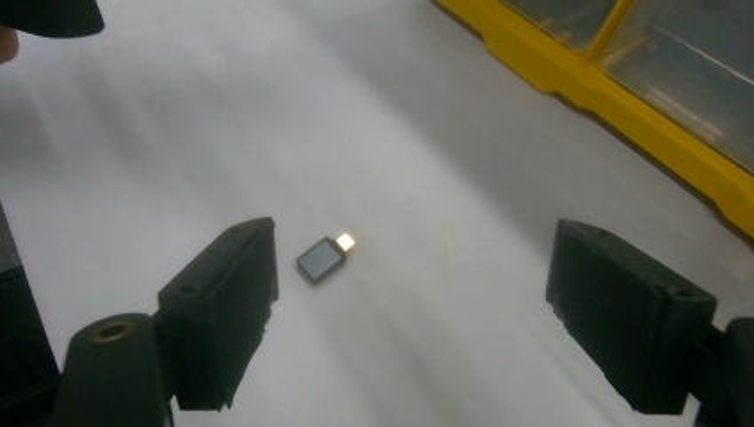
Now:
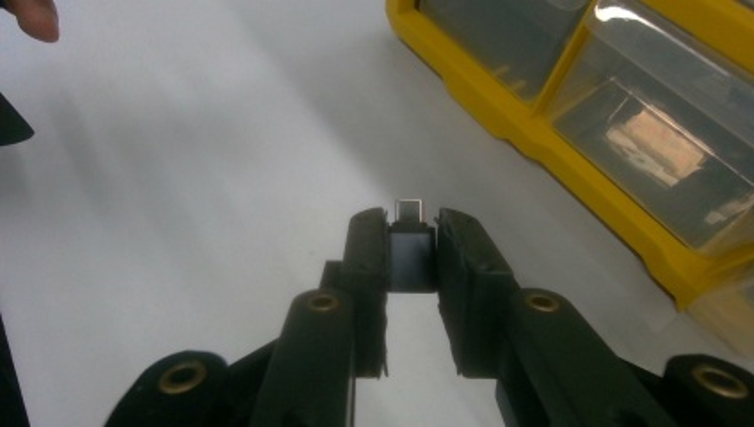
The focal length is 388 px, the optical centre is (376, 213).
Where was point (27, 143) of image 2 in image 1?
[47, 102]
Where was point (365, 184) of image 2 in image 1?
[411, 141]
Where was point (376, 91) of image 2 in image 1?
[413, 50]
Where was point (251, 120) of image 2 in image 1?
[286, 77]
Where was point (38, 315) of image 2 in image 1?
[68, 276]
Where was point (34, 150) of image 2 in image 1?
[55, 110]
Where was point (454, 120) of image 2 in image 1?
[497, 76]
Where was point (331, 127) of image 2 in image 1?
[371, 84]
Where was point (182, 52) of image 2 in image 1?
[207, 14]
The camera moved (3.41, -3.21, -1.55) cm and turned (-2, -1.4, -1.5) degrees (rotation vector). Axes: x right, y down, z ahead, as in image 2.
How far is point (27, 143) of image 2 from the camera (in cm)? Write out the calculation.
Same point in image 1: (47, 102)
Lens distortion: small
Without the rotation = (47, 102) rotated by (2, 1.4, 1.5) degrees = (63, 81)
Disparity in y = 81 − 143 = -62 px
Pixels from centre = 81 − 213 = -132 px
Depth = (focal length × move down − pixels from centre × move ahead) / disparity = (388 × (-3.21) − (-132) × (-1.55)) / (-62) = (-1245.48 − 204.6) / (-62) = -1450.08 / (-62) = 23.4 cm
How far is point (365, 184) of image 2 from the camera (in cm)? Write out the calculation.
Same point in image 1: (411, 141)
Lens distortion: small
Without the rotation = (411, 141) rotated by (2, 1.4, 1.5) degrees = (423, 128)
Disparity in x = 423 − 365 = 58 px
Pixels from centre = 423 − 376 = 47 px
Depth = (focal length × move right − pixels from centre × move ahead) / disparity = (388 × 3.41 − 47 × (-1.55)) / 58 = (1323.08 − (-72.85)) / 58 = 1395.93 / 58 = 24.1 cm
